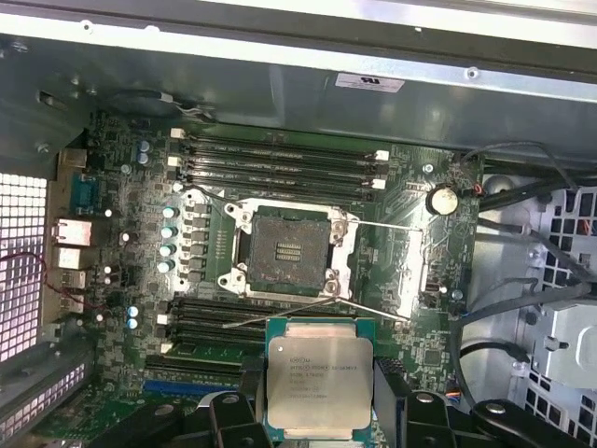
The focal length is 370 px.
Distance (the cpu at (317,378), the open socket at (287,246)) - 146 mm.
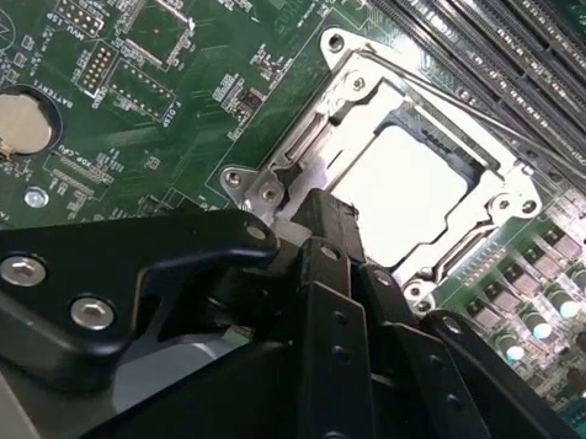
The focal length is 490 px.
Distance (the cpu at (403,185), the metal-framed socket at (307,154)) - 35 mm.
